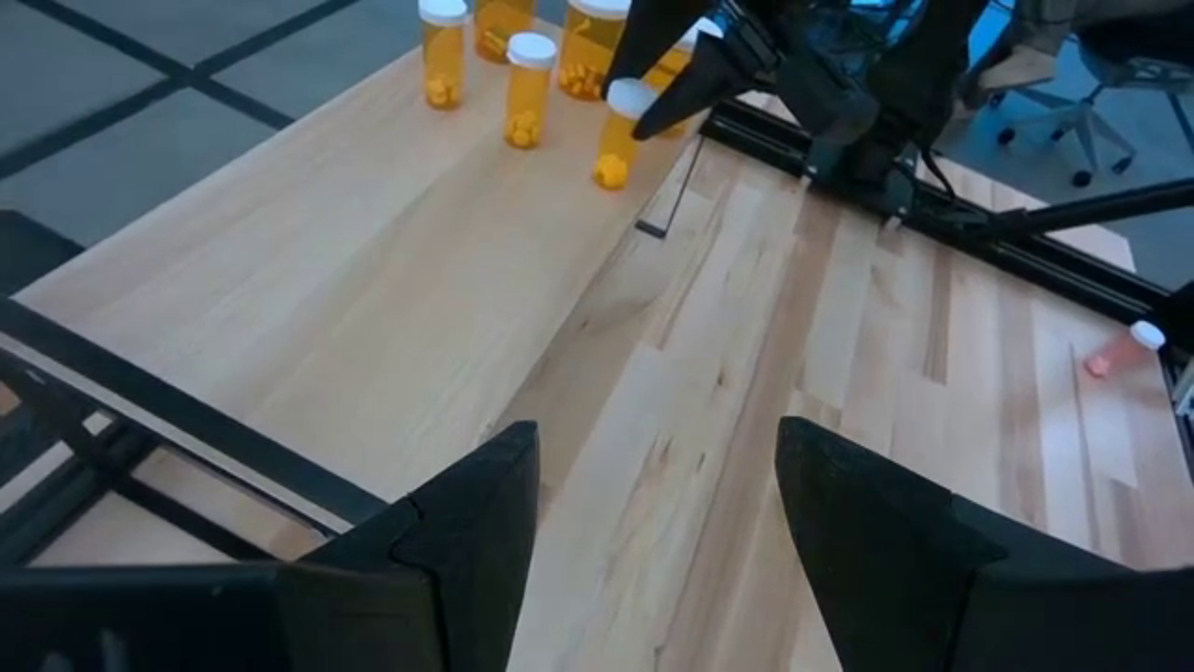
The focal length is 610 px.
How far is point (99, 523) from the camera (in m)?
0.330
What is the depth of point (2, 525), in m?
0.307
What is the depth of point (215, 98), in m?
1.831
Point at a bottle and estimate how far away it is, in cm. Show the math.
Pixel: (631, 96)
Edge pixels: (600, 186), (637, 80)
Apparent span = sqrt((637 - 600)^2 + (186 - 80)^2) = 112 px
Actual span ≈ 6.3 cm
Distance = focal length * actual span / apparent span = 610 * 6.3 / 112 = 34.3 cm
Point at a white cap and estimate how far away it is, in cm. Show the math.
Pixel: (532, 47)
Edge pixels: (508, 50), (555, 50)
Apparent span = 555 - 508 = 47 px
Actual span ≈ 2.6 cm
Distance = focal length * actual span / apparent span = 610 * 2.6 / 47 = 33.7 cm
